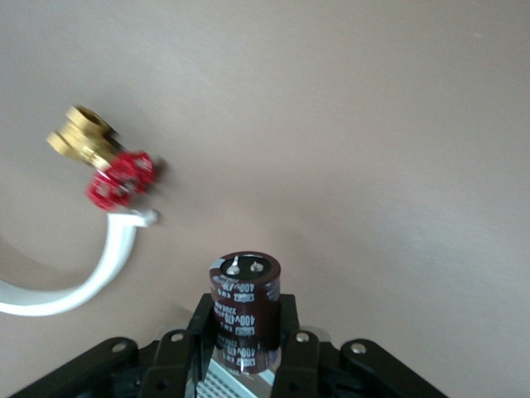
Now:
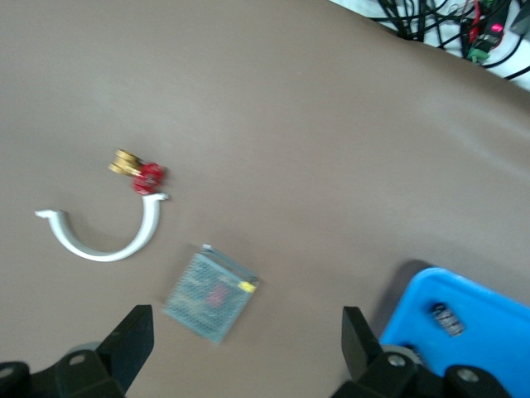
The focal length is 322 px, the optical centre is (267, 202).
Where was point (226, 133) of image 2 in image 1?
[296, 123]
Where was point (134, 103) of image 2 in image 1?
[125, 16]
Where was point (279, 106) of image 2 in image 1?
[412, 96]
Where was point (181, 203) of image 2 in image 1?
[180, 234]
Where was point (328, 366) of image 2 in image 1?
out of view
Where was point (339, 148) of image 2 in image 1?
[496, 204]
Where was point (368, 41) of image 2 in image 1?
out of view
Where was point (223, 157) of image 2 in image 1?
[278, 169]
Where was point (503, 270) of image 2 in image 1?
out of view
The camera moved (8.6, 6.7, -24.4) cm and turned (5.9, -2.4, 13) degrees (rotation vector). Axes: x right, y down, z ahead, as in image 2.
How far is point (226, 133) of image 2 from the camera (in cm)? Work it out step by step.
Match in image 1: (296, 123)
Lens distortion: small
Without the rotation = (296, 123) rotated by (-5.9, 2.4, -13) degrees = (294, 151)
Shift in x = 294 - 226 = 68 px
Pixels from centre = 294 - 267 = 27 px
Depth = (focal length * move right - pixels from centre * move ahead) / shift = (322 * 8.6 - 27 * (-24.4)) / 68 = (2769.2 - (-658.8)) / 68 = 3428 / 68 = 50.4 cm
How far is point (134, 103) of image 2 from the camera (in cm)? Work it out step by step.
Match in image 1: (125, 16)
Lens distortion: small
Without the rotation = (125, 16) rotated by (-5.9, 2.4, -13) degrees = (115, 93)
Shift in x = 115 - 134 = -19 px
Pixels from centre = 115 - 267 = -152 px
Depth = (focal length * move right - pixels from centre * move ahead) / shift = (322 * 8.6 - (-152) * (-24.4)) / (-19) = (2769.2 - 3708.8) / (-19) = -939.6 / (-19) = 49.5 cm
